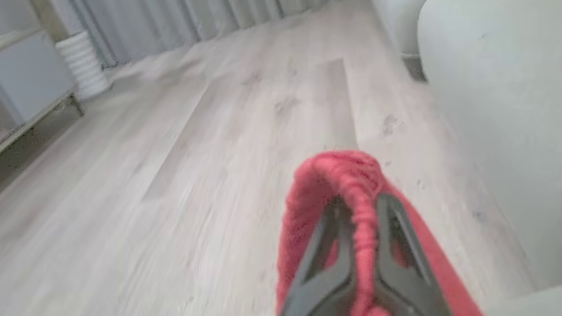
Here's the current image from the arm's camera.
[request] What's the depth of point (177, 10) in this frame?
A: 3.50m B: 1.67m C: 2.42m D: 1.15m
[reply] A
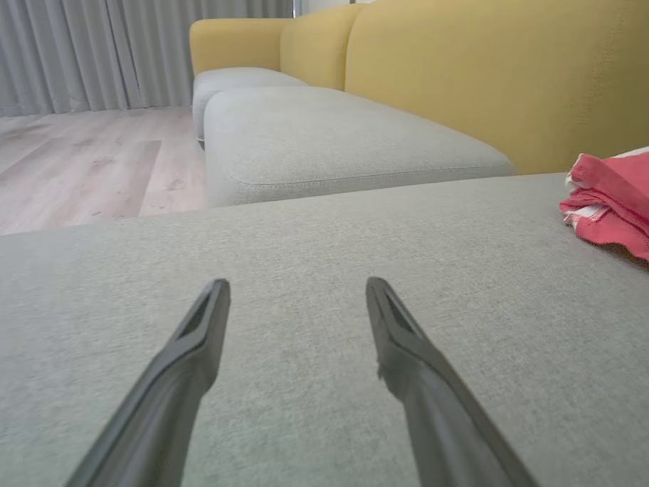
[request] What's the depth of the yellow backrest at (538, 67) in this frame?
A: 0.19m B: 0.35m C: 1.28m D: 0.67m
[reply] D
